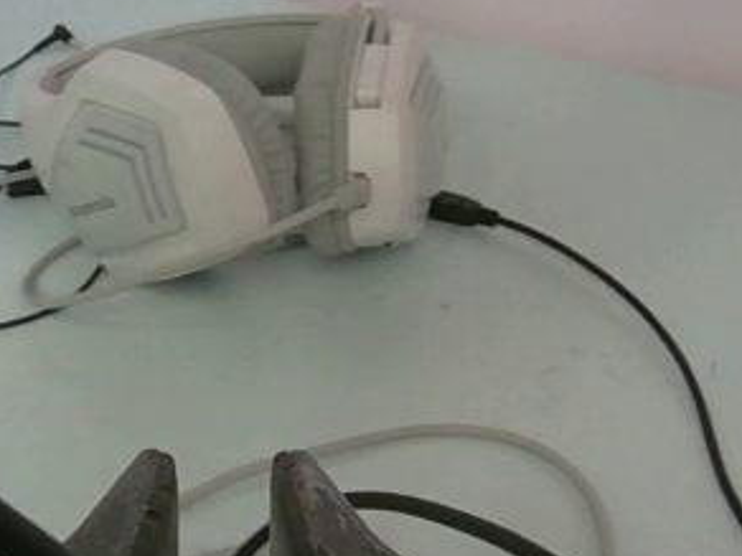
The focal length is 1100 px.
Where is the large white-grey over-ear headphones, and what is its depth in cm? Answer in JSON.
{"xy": [181, 173], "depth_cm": 39.0}
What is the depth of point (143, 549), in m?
0.11
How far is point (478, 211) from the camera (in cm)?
48.6
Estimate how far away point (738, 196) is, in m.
0.51
